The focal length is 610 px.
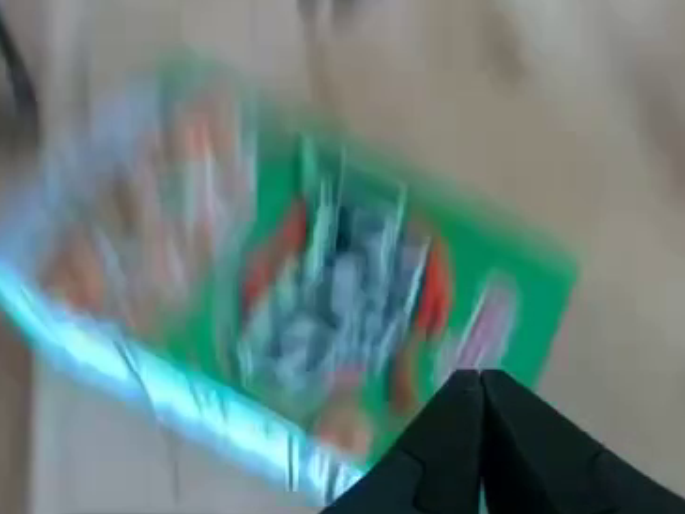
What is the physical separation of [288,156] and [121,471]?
4.30 inches

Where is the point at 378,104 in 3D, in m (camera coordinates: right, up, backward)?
(0.014, 0.056, -0.228)

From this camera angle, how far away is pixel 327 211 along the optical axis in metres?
0.199

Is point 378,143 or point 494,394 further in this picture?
point 378,143

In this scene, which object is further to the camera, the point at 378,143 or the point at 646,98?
the point at 646,98

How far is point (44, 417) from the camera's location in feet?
0.523

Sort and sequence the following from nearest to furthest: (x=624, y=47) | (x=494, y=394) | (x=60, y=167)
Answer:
(x=494, y=394), (x=60, y=167), (x=624, y=47)

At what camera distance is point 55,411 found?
0.525 ft

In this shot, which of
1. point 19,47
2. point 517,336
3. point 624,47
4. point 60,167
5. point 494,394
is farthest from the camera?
point 624,47

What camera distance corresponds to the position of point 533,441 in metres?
0.073

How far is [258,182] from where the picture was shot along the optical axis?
0.668 ft

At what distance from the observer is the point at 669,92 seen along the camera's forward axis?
24.8 centimetres

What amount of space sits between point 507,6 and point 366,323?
172 millimetres

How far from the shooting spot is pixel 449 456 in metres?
0.069

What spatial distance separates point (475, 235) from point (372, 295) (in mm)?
42

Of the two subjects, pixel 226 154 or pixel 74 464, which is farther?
pixel 226 154

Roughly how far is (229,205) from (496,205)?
88 mm

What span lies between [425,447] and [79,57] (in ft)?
0.672

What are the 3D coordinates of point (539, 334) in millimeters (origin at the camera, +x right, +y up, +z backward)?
(60, -24, -179)

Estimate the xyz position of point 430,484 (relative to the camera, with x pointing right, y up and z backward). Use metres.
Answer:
(0.009, -0.024, -0.062)

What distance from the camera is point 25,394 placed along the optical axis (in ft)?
0.531

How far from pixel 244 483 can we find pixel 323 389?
3.1 cm

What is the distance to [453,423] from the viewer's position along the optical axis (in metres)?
0.079
